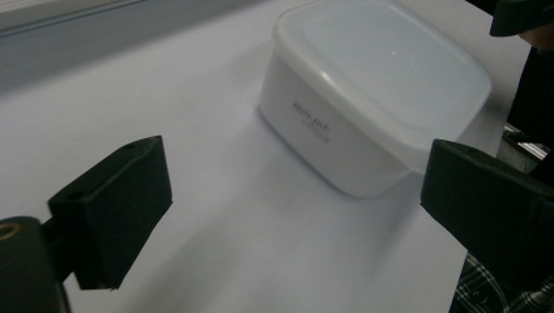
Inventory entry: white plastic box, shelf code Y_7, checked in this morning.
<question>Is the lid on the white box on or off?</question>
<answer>It's on.</answer>
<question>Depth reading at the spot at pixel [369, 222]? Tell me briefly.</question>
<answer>The camera is 0.175 m from the spot at pixel [369, 222].</answer>
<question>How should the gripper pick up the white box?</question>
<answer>Gently, by its opposite sides.</answer>
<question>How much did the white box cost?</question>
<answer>Can't tell from the photo.</answer>
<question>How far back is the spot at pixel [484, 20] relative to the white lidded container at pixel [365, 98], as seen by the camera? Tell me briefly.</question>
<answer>Around 0.294 m deeper.</answer>
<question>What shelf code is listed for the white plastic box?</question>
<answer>Y_7</answer>
